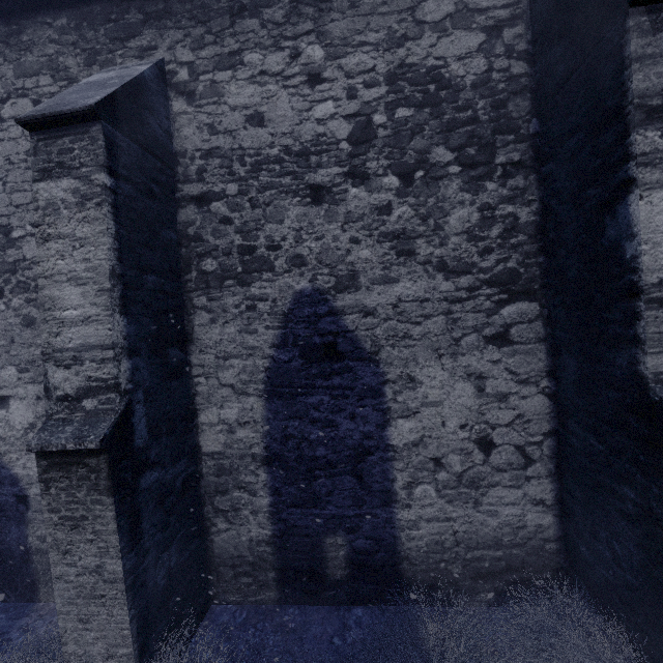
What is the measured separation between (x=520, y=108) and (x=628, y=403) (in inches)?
108

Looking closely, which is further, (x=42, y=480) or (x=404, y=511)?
(x=404, y=511)

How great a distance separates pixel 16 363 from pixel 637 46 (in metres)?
6.19

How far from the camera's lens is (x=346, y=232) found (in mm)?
3354

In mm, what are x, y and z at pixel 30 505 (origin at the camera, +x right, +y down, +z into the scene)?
(-3520, 2029, 3877)

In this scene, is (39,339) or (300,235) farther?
(39,339)

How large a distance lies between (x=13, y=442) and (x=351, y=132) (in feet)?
16.9

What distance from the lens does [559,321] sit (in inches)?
119

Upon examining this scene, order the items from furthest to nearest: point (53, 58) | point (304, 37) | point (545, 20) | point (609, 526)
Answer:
point (53, 58)
point (304, 37)
point (545, 20)
point (609, 526)

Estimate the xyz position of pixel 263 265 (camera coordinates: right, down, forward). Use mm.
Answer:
(-708, -687, 3461)

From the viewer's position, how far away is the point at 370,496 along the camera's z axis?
342cm

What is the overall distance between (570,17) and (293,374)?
12.3 ft

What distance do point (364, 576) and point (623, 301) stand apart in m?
3.43

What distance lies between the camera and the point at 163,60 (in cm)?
348

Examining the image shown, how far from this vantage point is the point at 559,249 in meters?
2.95

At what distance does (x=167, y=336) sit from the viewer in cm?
326

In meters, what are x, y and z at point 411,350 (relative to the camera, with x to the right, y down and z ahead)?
(0.80, 0.19, 3.32)

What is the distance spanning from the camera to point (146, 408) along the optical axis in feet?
9.50

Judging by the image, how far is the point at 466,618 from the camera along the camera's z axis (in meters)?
2.91

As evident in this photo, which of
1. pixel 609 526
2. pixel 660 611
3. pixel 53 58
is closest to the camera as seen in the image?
pixel 660 611

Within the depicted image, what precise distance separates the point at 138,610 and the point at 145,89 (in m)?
4.52

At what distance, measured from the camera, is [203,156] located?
3.49 m

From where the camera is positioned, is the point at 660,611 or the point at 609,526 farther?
the point at 609,526
